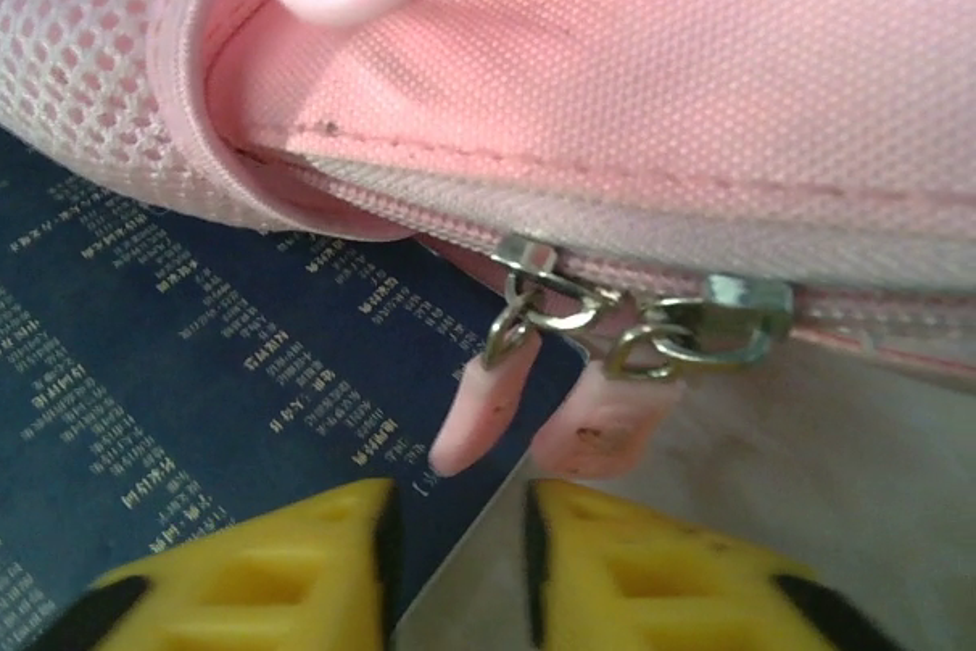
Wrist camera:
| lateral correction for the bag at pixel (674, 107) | right |
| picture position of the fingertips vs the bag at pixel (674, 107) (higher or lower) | lower |
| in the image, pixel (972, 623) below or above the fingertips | below |
